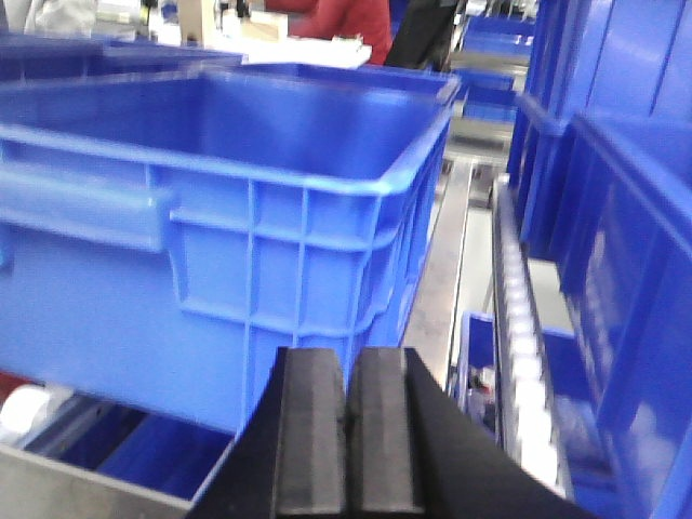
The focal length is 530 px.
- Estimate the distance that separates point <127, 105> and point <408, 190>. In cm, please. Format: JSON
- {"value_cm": 35.5}
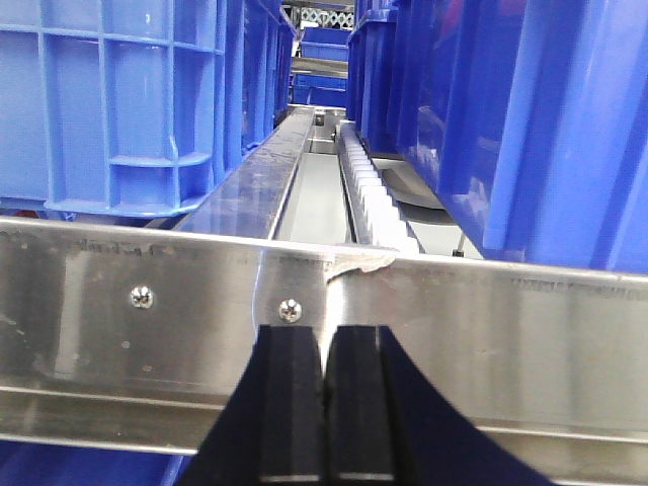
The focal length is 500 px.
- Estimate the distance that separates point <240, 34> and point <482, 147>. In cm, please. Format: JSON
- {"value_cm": 18.2}
